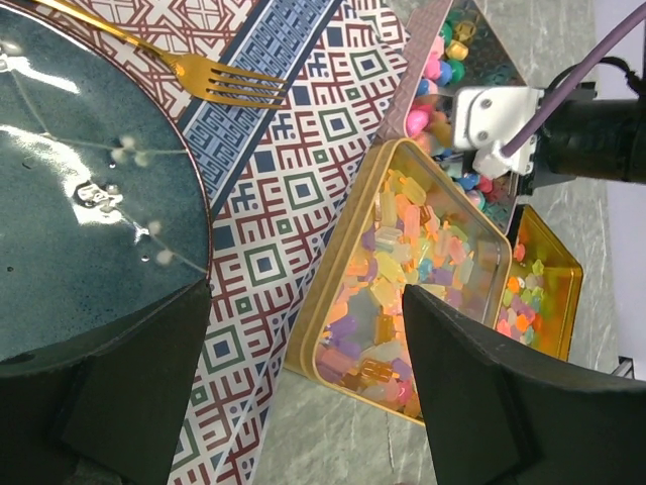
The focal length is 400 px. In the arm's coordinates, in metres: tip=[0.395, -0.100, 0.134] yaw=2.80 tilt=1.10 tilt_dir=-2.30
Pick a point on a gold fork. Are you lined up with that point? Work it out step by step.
Gold fork: pixel (198, 75)
Going straight down, the gripper lands at: (196, 285)
Gap right in the image ≈ -0.008 m
Gap up in the image ≈ 0.130 m
Image right, in the arm's axes = (cos(yaw), sin(yaw)) = (cos(2.80), sin(2.80)) = (-0.942, 0.335)
Image up, in the arm's axes = (-sin(yaw), cos(yaw)) = (-0.335, -0.942)
Move = gap right × image right + gap up × image up = -0.008 × (-0.942, 0.335) + 0.130 × (-0.335, -0.942) = (-0.036, -0.125) m
Target = tip + move = (0.395, -0.100) + (-0.036, -0.125) = (0.359, -0.225) m
Distance to move = √((-0.036)² + (-0.125)²) = 0.130 m
Lined up (within 0.02 m)? 0.130 ≥ 0.02, so no
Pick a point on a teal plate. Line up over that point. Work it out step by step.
Teal plate: pixel (106, 234)
Going straight down, the gripper lands at: (196, 285)
Gap right in the image ≈ -0.054 m
Gap up in the image ≈ 0.026 m
Image right, in the arm's axes = (cos(yaw), sin(yaw)) = (cos(2.80), sin(2.80)) = (-0.942, 0.335)
Image up, in the arm's axes = (-sin(yaw), cos(yaw)) = (-0.335, -0.942)
Move = gap right × image right + gap up × image up = -0.054 × (-0.942, 0.335) + 0.026 × (-0.335, -0.942) = (0.042, -0.043) m
Target = tip + move = (0.395, -0.100) + (0.042, -0.043) = (0.437, -0.143) m
Distance to move = √(0.042² + (-0.043)²) = 0.060 m
Already lined up (within 0.02 m)? 0.060 ≥ 0.02, so no
